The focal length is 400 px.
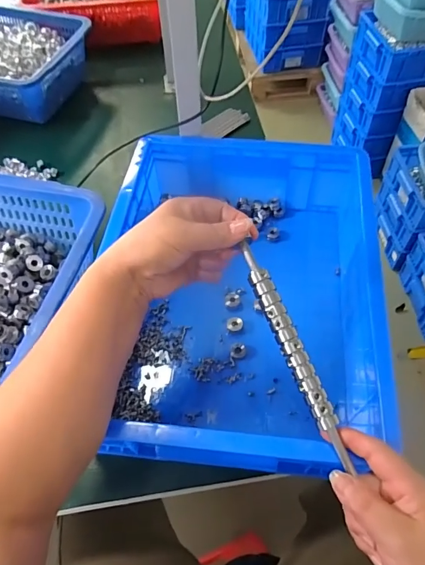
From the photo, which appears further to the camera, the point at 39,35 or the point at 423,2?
the point at 423,2

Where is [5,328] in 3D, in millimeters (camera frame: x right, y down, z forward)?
(-236, 55, 466)

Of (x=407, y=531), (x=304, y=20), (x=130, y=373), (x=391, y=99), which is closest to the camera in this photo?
(x=407, y=531)

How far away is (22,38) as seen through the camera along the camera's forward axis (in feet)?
2.635

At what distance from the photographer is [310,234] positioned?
593mm

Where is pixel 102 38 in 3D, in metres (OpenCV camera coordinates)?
(-0.230, -0.509, 0.907)

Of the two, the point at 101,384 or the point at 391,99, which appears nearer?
the point at 101,384

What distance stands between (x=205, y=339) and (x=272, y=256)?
0.517 feet

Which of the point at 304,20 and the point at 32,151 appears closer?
the point at 32,151

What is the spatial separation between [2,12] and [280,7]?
1.464 meters

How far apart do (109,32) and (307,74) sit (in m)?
1.436

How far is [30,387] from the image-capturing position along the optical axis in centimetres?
28.9

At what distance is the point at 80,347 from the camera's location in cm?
31.5

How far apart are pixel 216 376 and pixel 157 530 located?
315mm

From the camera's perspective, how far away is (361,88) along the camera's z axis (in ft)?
5.405

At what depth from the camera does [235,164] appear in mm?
576

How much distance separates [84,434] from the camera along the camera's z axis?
12.10 inches

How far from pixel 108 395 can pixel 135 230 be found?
0.457 ft

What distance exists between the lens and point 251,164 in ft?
1.874

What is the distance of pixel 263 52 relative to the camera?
6.829 ft

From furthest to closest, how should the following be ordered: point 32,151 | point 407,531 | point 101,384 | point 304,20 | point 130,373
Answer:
point 304,20
point 32,151
point 130,373
point 101,384
point 407,531

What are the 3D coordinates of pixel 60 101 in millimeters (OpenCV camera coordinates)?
(-285, -336, 800)

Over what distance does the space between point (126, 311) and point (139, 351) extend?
0.160 meters
